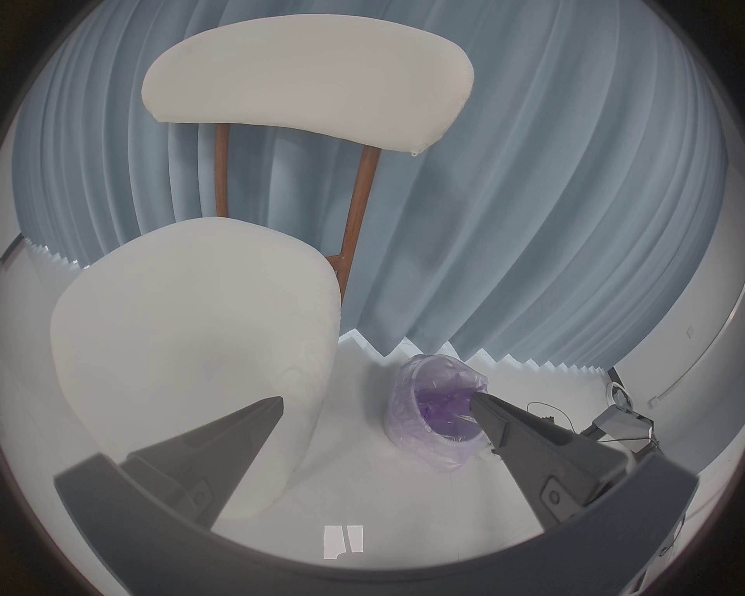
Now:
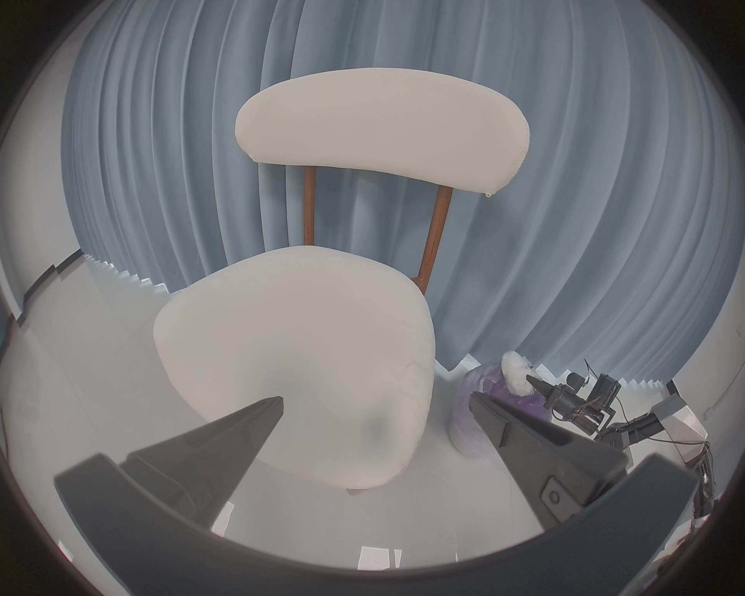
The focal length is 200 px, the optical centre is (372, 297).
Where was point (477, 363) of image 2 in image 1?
[418, 350]
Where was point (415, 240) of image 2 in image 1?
[344, 214]
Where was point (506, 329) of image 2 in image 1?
[444, 314]
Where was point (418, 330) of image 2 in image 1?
[314, 322]
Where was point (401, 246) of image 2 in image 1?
[329, 219]
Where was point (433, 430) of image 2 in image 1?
[366, 421]
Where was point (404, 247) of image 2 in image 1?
[331, 220]
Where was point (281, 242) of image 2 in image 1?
[192, 213]
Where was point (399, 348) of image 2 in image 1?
[283, 347]
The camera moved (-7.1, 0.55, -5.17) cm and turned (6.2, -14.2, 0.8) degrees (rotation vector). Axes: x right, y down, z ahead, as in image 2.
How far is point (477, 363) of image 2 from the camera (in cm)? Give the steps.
In image 1: (418, 350)
Lens distortion: too large to triangulate
Depth ≈ 73.0 cm
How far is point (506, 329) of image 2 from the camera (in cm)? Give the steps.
In image 1: (444, 314)
Lens distortion: too large to triangulate
Depth ≈ 60.1 cm
